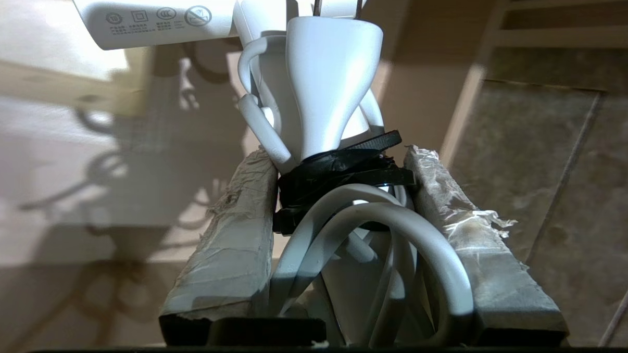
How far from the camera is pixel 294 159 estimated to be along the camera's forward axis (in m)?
0.120

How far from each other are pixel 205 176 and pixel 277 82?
282 mm

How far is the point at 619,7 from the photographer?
25.7cm

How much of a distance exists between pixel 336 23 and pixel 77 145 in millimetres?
312

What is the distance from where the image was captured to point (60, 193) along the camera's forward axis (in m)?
0.324

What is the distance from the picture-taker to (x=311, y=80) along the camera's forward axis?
0.367 ft

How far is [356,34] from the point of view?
11.0 cm

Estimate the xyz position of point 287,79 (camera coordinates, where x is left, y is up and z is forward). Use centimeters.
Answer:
(1.0, 3.8, 13.0)

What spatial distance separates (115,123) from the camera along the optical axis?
0.326 meters

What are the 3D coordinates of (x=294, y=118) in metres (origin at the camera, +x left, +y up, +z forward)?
(0.007, 0.021, 0.124)

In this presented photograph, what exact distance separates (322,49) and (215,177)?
0.309 m

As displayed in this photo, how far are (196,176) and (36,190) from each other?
146mm

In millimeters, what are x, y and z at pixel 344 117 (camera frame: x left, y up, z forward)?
(-10, 20, 115)

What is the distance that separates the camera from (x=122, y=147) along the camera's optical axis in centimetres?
33.6

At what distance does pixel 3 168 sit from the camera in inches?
11.66

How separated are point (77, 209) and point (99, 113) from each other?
10.1 centimetres

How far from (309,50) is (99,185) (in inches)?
12.51

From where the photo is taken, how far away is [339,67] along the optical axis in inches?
4.40
